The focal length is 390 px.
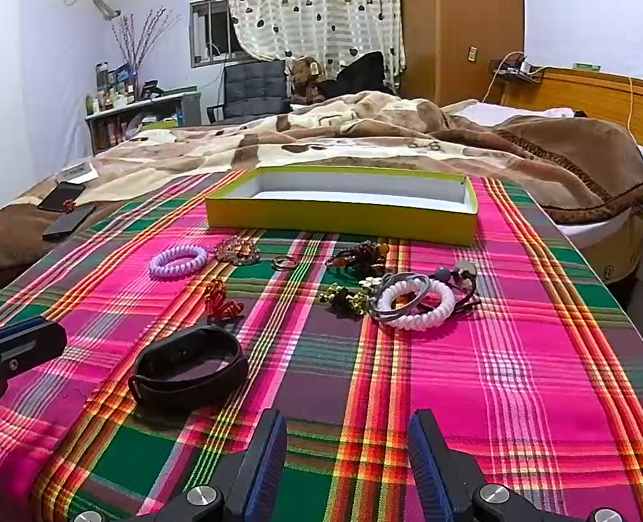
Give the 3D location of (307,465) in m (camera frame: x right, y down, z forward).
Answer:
(-0.007, 0.088, 0.153)

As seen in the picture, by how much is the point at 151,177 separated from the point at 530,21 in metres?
2.18

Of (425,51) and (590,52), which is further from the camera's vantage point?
(425,51)

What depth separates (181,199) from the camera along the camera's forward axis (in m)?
0.54

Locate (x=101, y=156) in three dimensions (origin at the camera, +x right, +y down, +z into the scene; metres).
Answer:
(-0.741, -0.379, 1.143)

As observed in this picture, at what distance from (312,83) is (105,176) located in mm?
1956

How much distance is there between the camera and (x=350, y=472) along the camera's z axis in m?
0.15

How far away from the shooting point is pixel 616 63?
114.8 centimetres

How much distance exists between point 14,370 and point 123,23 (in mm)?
3203

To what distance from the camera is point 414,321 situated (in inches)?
9.19

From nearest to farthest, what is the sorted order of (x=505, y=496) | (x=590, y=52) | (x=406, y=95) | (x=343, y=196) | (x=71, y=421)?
(x=505, y=496), (x=71, y=421), (x=343, y=196), (x=590, y=52), (x=406, y=95)

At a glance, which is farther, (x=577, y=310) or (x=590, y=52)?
(x=590, y=52)

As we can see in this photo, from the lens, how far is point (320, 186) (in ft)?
1.71

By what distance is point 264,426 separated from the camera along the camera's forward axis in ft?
0.34

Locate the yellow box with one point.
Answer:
(340, 211)

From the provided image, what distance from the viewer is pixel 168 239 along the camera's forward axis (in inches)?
15.63

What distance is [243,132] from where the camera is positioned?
55.02 inches

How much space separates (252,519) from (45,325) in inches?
6.05
